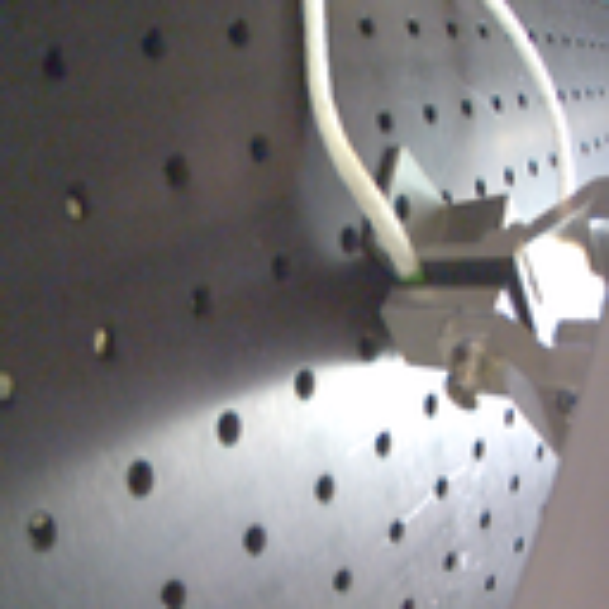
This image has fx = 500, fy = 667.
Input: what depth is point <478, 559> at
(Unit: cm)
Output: The depth is 18.3 cm.
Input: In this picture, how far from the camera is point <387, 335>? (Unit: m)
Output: I'd estimate 0.153 m.
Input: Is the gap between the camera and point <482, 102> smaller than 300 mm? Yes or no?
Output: yes
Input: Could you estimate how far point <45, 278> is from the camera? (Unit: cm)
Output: Looks like 9.7 cm.
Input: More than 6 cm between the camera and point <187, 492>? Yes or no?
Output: yes
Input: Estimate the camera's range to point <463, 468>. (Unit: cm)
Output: It's 17.6 cm away.
